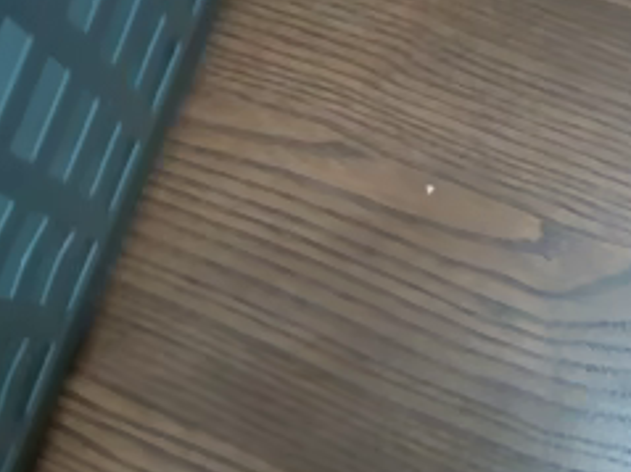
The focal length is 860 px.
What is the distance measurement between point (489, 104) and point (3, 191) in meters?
0.18

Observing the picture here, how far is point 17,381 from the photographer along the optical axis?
10.52 inches

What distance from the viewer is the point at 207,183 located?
0.34 metres

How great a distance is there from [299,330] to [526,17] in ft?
0.48

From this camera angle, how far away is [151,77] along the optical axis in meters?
0.29

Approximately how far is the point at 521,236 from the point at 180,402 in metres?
0.14

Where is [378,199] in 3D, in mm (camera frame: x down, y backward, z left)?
(-13, -326, -24)

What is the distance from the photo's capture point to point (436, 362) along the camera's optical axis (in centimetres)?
31.0

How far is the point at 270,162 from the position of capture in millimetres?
337

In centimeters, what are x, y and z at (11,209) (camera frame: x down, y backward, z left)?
(-0.6, -22.9, 7.8)

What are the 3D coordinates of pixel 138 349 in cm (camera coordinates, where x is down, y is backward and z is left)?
(4.4, -33.1, 6.7)

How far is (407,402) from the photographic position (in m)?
0.31

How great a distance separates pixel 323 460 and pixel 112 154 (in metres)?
0.13

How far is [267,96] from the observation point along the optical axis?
343 millimetres

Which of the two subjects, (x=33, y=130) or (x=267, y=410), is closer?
(x=33, y=130)

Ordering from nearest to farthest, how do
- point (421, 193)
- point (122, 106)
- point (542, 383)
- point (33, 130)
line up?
point (33, 130) → point (122, 106) → point (542, 383) → point (421, 193)

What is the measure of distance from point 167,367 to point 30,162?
120mm

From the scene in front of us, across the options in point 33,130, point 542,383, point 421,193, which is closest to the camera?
point 33,130

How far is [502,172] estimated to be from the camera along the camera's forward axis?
320 millimetres

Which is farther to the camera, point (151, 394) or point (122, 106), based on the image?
point (151, 394)

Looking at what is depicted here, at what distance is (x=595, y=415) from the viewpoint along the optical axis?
296 mm

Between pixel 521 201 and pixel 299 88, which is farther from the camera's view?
pixel 299 88

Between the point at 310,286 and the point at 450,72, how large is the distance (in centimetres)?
9.8
